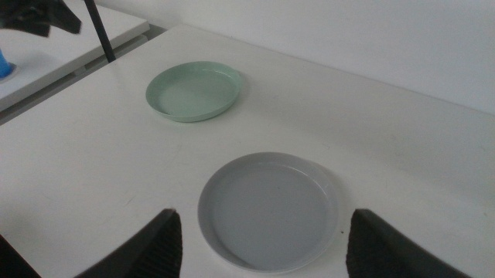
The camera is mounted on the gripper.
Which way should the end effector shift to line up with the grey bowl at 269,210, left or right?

right

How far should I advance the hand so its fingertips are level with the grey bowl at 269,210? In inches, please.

roughly 12.2 in

